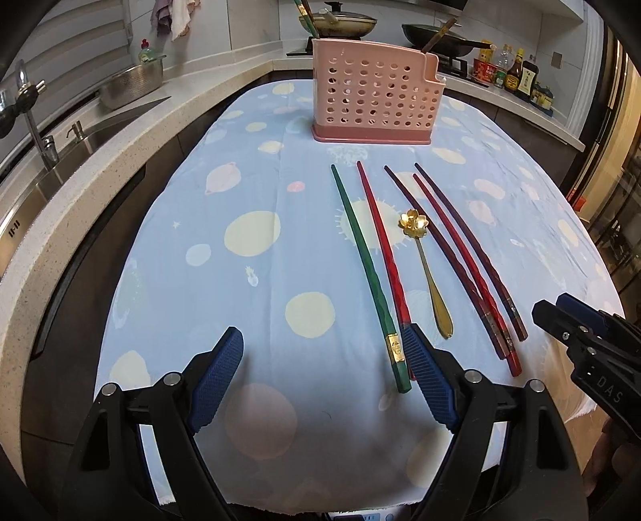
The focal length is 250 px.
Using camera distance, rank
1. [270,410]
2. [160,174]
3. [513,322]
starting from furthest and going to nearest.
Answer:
[160,174], [513,322], [270,410]

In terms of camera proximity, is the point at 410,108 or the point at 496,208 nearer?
the point at 496,208

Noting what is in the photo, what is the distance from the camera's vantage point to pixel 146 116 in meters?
0.30

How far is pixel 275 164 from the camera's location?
0.28 m

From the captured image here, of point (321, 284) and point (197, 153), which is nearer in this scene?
point (321, 284)

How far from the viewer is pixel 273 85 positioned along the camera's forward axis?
48.3 centimetres

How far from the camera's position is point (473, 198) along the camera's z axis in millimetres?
252

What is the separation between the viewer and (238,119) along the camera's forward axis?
0.37 meters

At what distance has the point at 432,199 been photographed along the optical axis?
9.52 inches

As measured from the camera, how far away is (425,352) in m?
0.09

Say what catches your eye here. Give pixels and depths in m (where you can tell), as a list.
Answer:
- blue patterned tablecloth [240, 261]: 0.192 m
- green chopstick [375, 296]: 0.173 m
- steel bowl [132, 87]
- sink [80, 140]
- red chopstick [385, 244]: 0.202 m
- pink perforated utensil holder [375, 93]: 0.262 m

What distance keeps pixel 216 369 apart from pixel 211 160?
11.27 inches

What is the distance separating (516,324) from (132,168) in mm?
464

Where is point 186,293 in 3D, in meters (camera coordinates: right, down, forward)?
(-0.106, 0.026, 0.173)

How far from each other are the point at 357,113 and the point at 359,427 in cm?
33.7

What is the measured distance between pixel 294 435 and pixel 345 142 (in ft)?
1.09

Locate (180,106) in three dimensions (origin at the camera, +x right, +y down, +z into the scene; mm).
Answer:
(-235, -256, 303)

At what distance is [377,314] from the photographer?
0.547 feet
